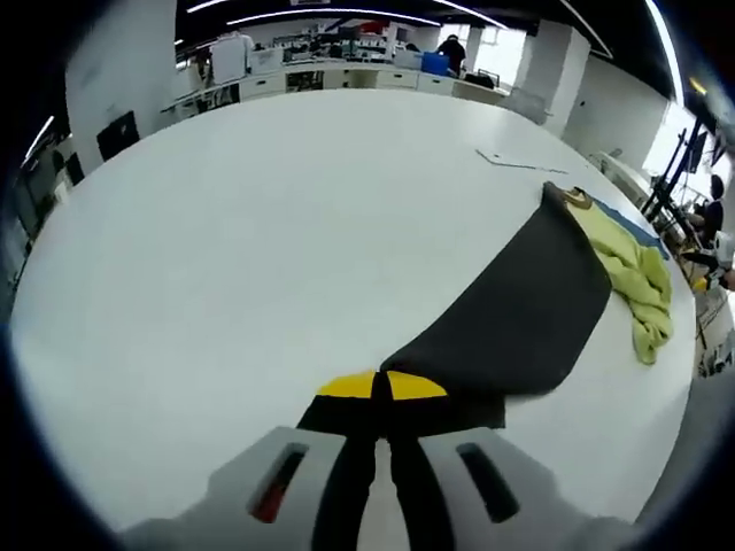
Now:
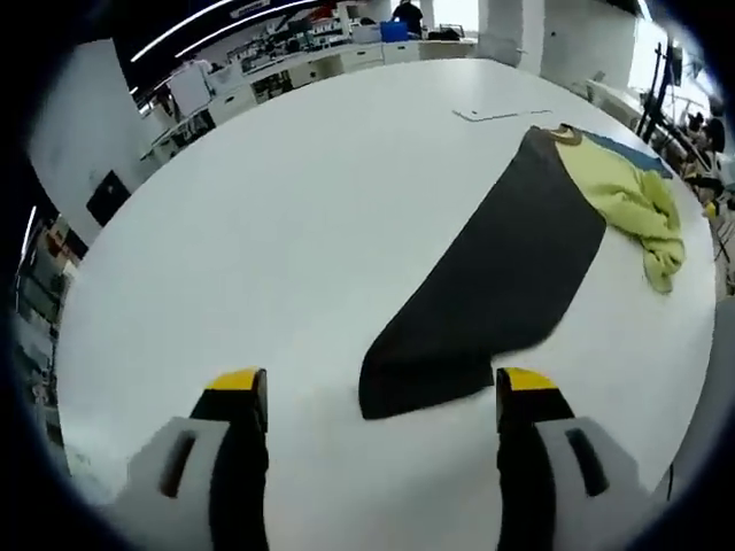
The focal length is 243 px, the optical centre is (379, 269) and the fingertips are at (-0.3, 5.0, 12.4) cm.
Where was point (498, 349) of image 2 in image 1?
[510, 390]
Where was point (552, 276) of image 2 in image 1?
[562, 328]
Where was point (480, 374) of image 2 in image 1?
[490, 413]
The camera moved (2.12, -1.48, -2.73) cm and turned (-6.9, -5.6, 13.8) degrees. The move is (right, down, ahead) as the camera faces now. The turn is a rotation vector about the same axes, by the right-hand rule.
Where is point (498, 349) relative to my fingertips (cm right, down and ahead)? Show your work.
In image 1: (510, 390)
Lens distortion: too large to triangulate
Depth by eye ≈ 14.9 cm
Right of the camera ≈ 8.3 cm
Down from the camera ≈ 5.6 cm
From the fingertips = (right, down, depth) − fingertips = (8.3, 5.6, 14.9) − (-0.3, 5.0, 12.4) = (8.6, 0.6, 2.5) cm
Would closing now pinch that exact spot? no
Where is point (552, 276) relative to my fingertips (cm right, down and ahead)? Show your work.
In image 1: (562, 328)
Lens distortion: too large to triangulate
Depth by eye ≈ 17.1 cm
Right of the camera ≈ 15.0 cm
Down from the camera ≈ 0.6 cm
From the fingertips = (right, down, depth) − fingertips = (15.0, 0.6, 17.1) − (-0.3, 5.0, 12.4) = (15.3, -4.4, 4.7) cm
Would closing now pinch that exact spot? no
